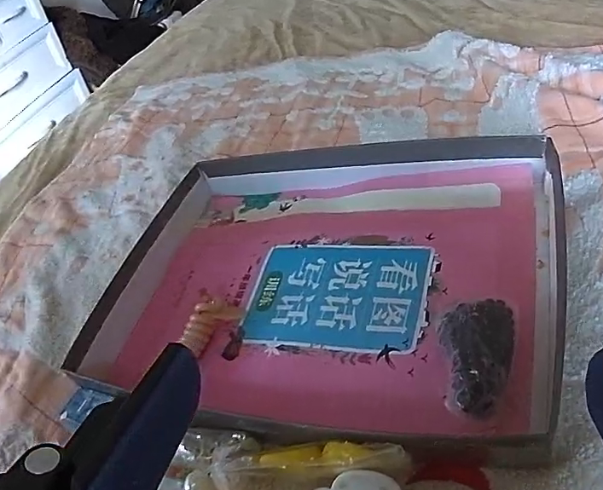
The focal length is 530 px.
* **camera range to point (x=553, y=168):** 12.5 inches
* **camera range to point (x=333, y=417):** 10.9 inches
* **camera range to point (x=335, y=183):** 16.7 inches
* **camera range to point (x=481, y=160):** 14.3 inches
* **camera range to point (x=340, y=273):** 13.8 inches
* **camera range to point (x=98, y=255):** 19.1 inches
